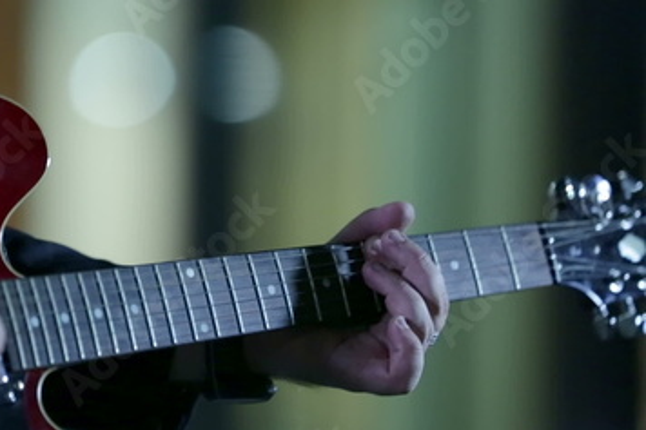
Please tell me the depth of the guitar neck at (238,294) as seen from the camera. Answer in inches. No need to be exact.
50 inches.
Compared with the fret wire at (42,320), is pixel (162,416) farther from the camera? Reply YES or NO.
YES.
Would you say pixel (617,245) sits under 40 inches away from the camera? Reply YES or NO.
NO.
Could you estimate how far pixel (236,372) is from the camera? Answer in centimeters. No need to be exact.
134 centimeters.
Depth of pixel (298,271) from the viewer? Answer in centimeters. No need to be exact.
129 centimeters.
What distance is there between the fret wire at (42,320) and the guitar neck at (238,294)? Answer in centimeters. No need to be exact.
17 centimeters.
